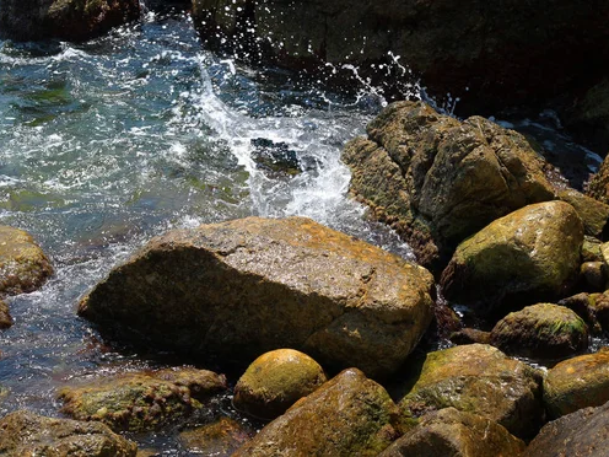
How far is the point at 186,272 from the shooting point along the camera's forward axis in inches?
293

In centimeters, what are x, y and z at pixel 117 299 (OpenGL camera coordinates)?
(-182, -69, -779)

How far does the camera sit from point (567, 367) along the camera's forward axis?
625 cm

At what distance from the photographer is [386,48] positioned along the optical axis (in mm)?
12965

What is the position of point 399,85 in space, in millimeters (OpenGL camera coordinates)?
(1541, 2315, -12866)

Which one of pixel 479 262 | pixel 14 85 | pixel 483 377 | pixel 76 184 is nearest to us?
pixel 483 377

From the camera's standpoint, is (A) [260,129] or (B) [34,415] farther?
(A) [260,129]

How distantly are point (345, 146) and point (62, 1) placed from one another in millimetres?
7779

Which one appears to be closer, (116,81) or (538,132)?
(538,132)

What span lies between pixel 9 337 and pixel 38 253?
1332 millimetres

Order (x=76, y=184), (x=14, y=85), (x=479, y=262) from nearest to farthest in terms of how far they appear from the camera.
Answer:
(x=479, y=262) → (x=76, y=184) → (x=14, y=85)

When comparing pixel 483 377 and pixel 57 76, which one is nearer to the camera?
pixel 483 377

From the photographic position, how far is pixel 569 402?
19.9ft

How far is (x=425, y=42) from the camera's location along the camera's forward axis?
1257cm

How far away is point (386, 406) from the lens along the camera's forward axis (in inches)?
244

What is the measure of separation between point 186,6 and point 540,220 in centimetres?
1157

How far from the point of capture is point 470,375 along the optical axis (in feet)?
21.4

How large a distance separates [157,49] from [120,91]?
2.00 meters

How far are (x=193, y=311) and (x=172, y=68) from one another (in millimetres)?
8148

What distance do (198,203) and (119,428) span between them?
4.46 m

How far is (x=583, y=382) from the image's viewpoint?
6.03 meters

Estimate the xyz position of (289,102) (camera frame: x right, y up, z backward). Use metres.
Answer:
(-0.25, 2.08, -13.17)

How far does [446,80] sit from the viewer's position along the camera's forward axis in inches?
495
